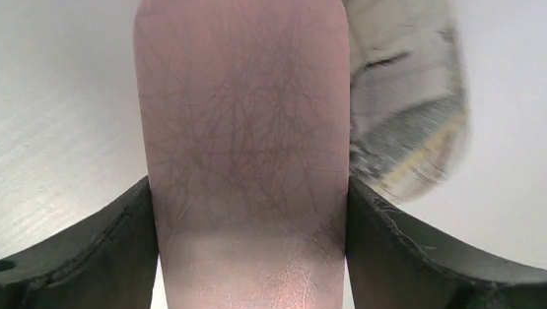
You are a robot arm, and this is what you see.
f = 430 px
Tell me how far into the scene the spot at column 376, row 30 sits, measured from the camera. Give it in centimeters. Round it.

About 15 centimeters

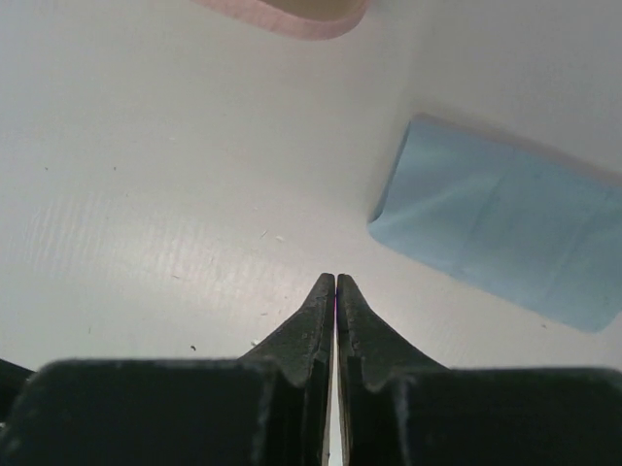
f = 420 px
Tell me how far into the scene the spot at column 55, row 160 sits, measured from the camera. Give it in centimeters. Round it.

About 22 centimeters

